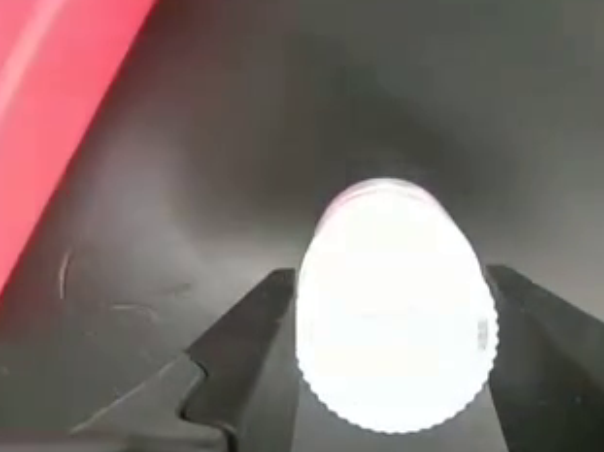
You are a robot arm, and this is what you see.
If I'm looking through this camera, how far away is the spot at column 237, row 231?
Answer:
Around 19.9 cm
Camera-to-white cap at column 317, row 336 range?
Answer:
Around 9.3 cm
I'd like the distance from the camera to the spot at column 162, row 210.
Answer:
Around 19.9 cm
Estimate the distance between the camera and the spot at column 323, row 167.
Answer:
Around 19.4 cm
